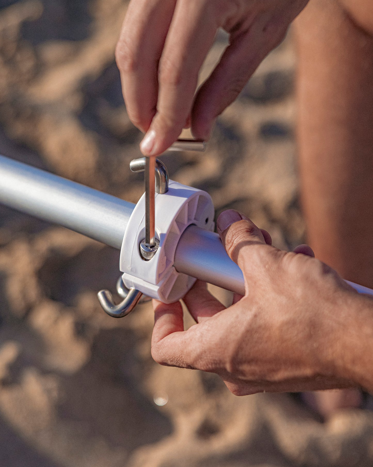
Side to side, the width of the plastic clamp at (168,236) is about 5.2 centimeters.
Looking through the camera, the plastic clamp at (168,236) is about 38.8 centimeters away.
